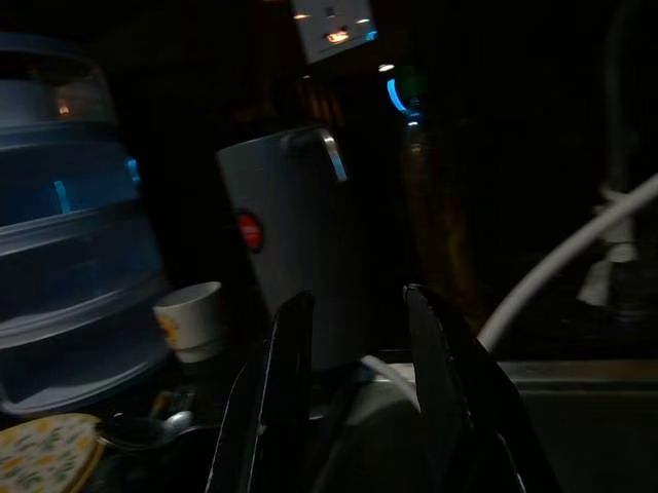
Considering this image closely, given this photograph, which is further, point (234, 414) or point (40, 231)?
point (40, 231)

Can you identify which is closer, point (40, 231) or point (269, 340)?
point (269, 340)

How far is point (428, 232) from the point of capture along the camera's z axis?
393 mm

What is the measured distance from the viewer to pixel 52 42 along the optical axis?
1.543ft

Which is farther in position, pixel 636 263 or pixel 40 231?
pixel 40 231

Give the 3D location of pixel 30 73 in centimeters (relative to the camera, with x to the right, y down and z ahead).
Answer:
(-33.2, -18.3, 46.4)

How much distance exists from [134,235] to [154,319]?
0.367 feet

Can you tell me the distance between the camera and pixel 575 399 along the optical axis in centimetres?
33.1

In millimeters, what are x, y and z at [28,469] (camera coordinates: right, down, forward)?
(-241, 188, 334)

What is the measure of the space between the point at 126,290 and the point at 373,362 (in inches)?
11.82

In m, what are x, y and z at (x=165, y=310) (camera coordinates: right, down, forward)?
(-0.188, 0.085, 0.480)

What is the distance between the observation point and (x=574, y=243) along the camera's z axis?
0.756ft

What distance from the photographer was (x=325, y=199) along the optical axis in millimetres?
376

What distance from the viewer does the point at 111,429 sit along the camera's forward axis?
0.343 m

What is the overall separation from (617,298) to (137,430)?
42.5 cm

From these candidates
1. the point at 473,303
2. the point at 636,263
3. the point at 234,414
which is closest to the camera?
the point at 234,414

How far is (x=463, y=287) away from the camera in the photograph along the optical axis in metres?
0.401

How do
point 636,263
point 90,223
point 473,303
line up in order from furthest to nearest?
point 90,223 → point 473,303 → point 636,263

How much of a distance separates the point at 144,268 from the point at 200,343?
0.414ft

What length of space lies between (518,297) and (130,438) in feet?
1.031

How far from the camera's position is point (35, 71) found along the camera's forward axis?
46.7 cm

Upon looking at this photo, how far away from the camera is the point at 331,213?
0.381 meters

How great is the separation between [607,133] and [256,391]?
38.9 cm
